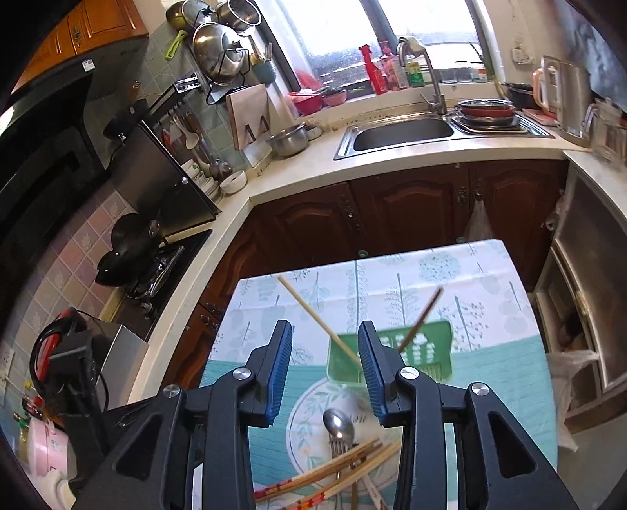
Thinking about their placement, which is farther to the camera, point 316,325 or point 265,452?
point 316,325

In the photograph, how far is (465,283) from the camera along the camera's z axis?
1.403 ft

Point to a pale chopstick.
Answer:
(314, 314)

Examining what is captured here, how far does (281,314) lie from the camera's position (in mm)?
571

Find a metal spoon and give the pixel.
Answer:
[339,424]

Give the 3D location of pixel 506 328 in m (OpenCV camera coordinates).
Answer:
(0.337, 0.093, 0.328)

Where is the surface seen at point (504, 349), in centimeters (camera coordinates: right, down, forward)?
(31.6, 12.5, 30.7)

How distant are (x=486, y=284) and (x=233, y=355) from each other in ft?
1.910

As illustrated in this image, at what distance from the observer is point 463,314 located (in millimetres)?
388

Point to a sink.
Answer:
[404,133]

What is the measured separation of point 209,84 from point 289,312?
3.950 feet

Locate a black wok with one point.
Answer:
(133,251)

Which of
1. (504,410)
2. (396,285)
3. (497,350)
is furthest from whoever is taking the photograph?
(396,285)

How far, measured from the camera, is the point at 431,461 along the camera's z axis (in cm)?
4.3

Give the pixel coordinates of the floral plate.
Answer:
(310,412)

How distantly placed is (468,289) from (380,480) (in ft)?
1.242

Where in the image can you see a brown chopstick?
[425,314]

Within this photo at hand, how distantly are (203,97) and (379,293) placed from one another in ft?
4.157

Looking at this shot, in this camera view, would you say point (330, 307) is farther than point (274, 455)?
Yes

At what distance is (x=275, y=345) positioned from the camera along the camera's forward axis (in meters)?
0.106

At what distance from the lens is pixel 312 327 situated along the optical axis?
51.0 cm

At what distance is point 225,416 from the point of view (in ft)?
0.217

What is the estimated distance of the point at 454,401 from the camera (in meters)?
0.064
